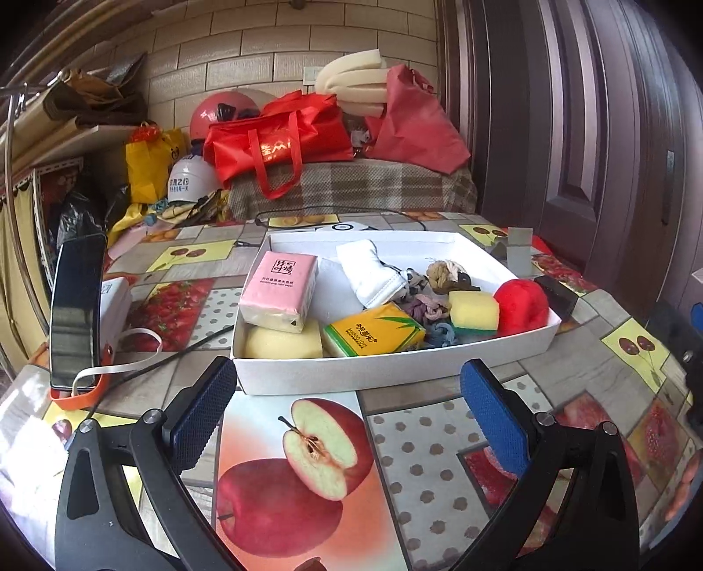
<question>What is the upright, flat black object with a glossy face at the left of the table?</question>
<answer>A smartphone</answer>
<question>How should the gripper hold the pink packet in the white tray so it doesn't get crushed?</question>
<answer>Gently, by its sides</answer>
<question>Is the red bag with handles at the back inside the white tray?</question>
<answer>No, it's behind the tray</answer>
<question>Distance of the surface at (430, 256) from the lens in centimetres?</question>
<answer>roughly 38.6 cm</answer>
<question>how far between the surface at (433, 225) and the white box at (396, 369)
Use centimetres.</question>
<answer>roughly 45.8 cm</answer>
